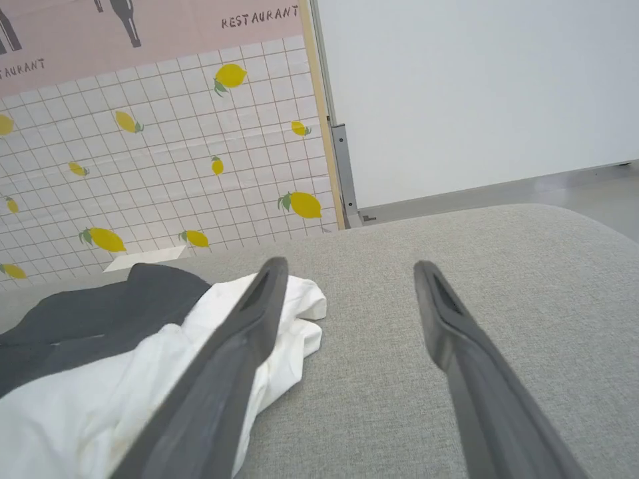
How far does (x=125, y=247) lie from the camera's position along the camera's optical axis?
1001mm

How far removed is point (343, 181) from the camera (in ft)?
3.549

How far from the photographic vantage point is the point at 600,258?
0.308 meters

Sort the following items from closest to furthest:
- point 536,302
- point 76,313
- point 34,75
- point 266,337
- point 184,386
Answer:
point 184,386
point 266,337
point 536,302
point 76,313
point 34,75

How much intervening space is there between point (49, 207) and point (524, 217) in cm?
114.5

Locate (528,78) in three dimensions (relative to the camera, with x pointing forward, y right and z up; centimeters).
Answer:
(94.4, 63.8, 49.2)

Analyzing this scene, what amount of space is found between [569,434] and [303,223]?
2.752 ft

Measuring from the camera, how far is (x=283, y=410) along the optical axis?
215 mm

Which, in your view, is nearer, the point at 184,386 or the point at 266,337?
the point at 184,386

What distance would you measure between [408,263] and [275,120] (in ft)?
2.065

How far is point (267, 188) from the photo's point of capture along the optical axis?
0.922 meters

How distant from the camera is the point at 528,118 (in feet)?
3.288

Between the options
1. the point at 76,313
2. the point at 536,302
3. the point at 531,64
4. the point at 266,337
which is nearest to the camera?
the point at 266,337

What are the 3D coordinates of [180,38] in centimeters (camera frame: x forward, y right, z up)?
(74.7, -31.4, 45.7)

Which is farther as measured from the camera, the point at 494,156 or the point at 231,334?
the point at 494,156

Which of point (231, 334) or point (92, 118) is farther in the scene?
point (92, 118)

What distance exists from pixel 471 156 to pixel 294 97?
0.630 m

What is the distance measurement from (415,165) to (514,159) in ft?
1.137

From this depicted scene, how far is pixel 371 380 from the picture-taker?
0.222 meters

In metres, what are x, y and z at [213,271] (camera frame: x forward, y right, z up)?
(0.405, -0.128, -0.039)

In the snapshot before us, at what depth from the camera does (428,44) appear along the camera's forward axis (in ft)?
2.957

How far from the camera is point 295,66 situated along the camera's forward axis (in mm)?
778

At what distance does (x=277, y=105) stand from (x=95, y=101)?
439 mm
